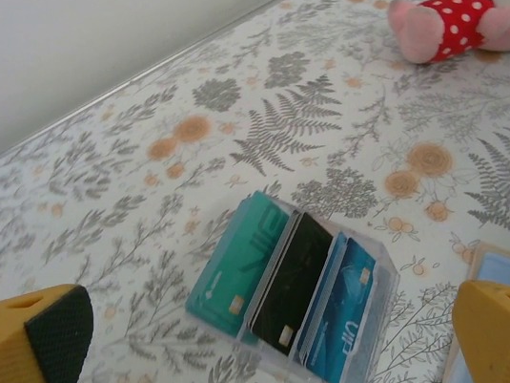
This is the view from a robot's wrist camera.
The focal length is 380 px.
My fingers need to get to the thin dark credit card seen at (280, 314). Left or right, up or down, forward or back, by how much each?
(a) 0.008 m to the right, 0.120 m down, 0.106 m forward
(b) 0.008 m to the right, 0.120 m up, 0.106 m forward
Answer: (a) 0.008 m to the right, 0.120 m down, 0.106 m forward
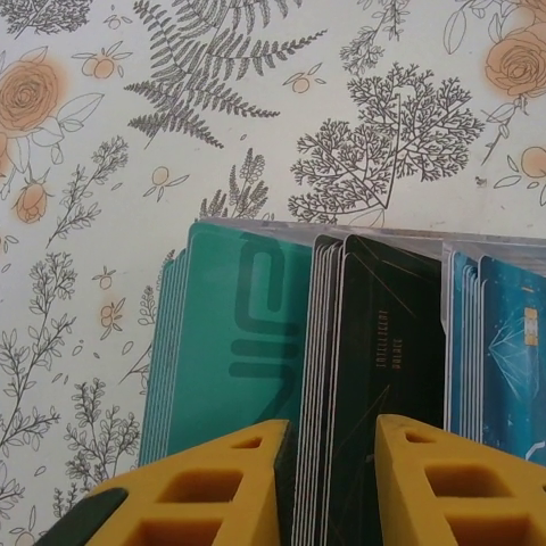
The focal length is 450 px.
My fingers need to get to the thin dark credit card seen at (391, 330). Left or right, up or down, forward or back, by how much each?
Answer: 0.015 m to the right, 0.007 m up, 0.031 m forward
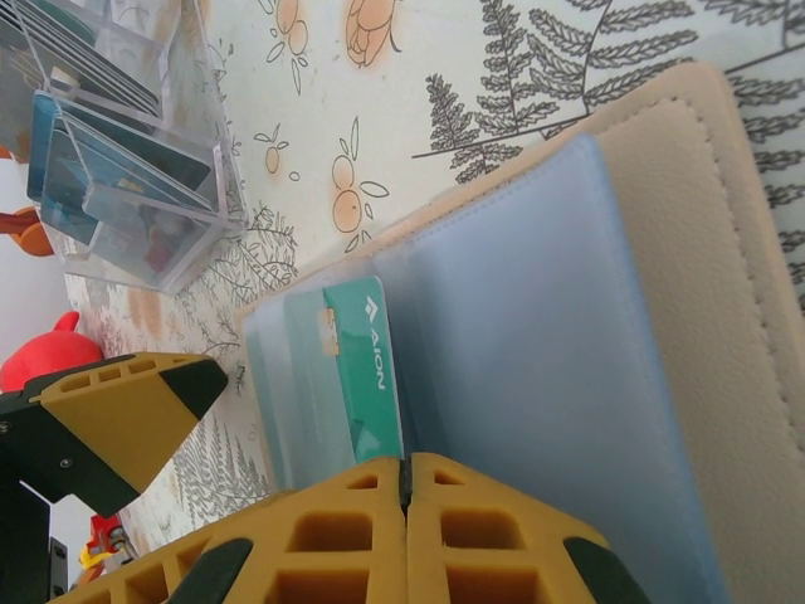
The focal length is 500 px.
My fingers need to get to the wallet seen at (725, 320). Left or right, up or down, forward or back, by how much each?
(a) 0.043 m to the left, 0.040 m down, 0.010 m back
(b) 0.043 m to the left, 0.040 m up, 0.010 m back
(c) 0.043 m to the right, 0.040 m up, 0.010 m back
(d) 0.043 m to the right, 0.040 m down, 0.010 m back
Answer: (c) 0.043 m to the right, 0.040 m up, 0.010 m back
